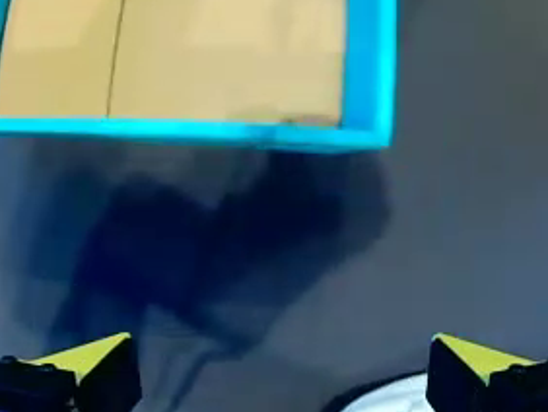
<question>How far is the spot at pixel <401, 68> from where the picture was taken in meters? Number only.</question>
<answer>0.348</answer>
<question>From this vantage point, how far off is the spot at pixel <72, 313> in meters? Number only.</question>
<answer>0.379</answer>
<question>Guess how far the spot at pixel <152, 10> is from the lens. In meters, please. Number only.</question>
<answer>0.340</answer>
<question>What's the camera depth reading for the spot at pixel <59, 111> in meters? Number only.</question>
<answer>0.351</answer>
<question>is the spot at pixel <173, 86> further away than 0.2 m from cam
Write 1 for yes and 0 for no.</question>
<answer>1</answer>
<question>Looking at this photo, what's the depth of the spot at pixel <276, 187> in meters? Number only.</question>
<answer>0.363</answer>
<question>What distance separates the spot at pixel <350, 24> from the camera in meters? Number only.</question>
<answer>0.319</answer>
